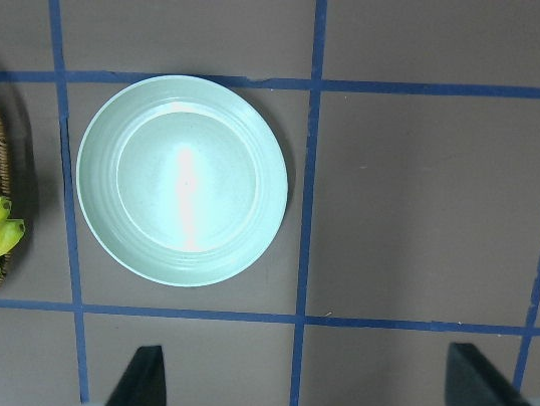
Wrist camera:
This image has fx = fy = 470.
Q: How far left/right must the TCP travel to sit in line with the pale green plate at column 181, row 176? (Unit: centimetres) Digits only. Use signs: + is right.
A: -10.5
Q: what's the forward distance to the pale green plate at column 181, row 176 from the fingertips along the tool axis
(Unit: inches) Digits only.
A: 12.0
